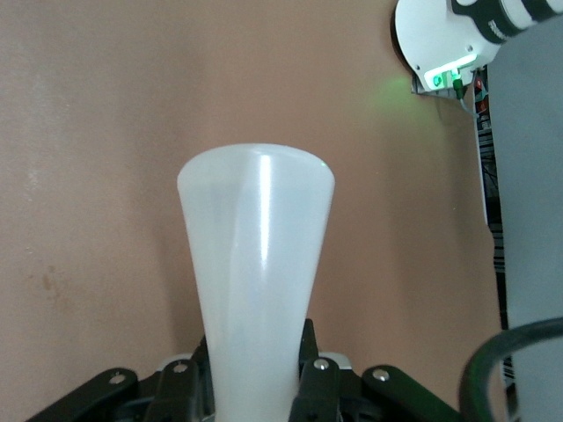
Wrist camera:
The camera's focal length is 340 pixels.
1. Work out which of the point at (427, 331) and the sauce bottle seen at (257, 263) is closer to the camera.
sauce bottle seen at (257, 263)
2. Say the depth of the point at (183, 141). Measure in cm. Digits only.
34.0
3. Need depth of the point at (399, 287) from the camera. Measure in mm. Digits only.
514
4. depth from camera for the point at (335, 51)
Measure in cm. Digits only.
46.8
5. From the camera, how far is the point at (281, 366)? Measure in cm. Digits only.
12.0
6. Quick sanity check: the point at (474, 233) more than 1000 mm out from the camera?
no
